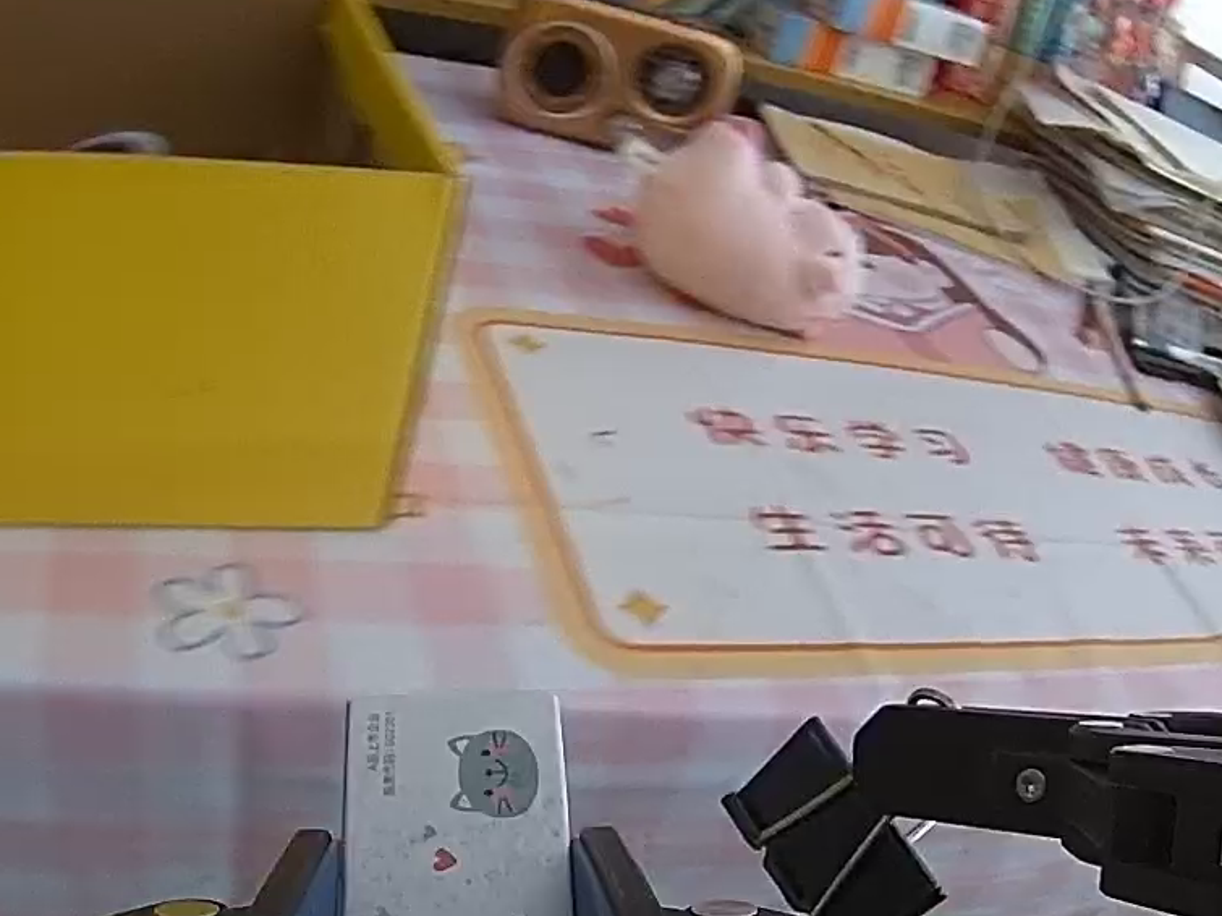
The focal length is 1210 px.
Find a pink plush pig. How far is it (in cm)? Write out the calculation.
Position in the image: (727, 225)
Endpoints: (666, 158), (821, 324)
Size in pixels = √((821 - 666)² + (324 - 158)²) = 227 px
Actual size ≈ 10.3 cm
Depth = focal length × actual size / size in pixels = 1210 × 10.3 / 227 = 54.9 cm
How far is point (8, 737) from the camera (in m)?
0.304
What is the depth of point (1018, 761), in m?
0.170
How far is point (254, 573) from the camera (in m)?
0.346
